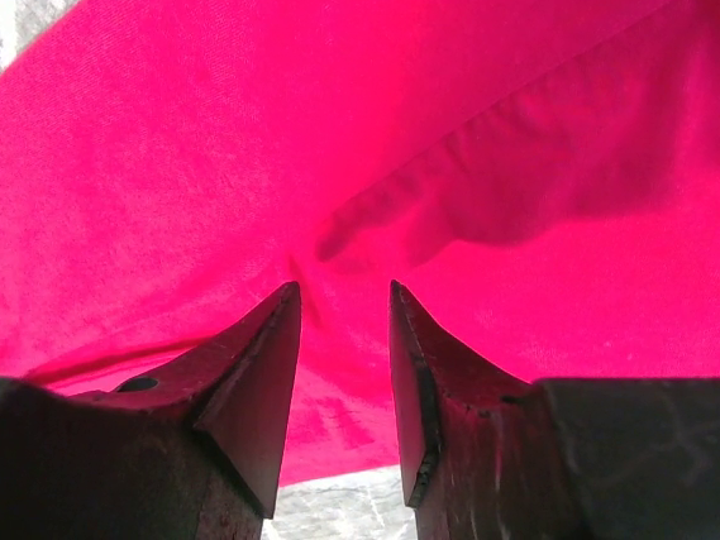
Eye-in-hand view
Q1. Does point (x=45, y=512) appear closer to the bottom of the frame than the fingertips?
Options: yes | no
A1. yes

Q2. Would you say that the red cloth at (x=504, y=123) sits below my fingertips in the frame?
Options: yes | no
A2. no

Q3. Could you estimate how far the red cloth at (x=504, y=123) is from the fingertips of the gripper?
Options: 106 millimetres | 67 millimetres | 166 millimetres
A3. 67 millimetres

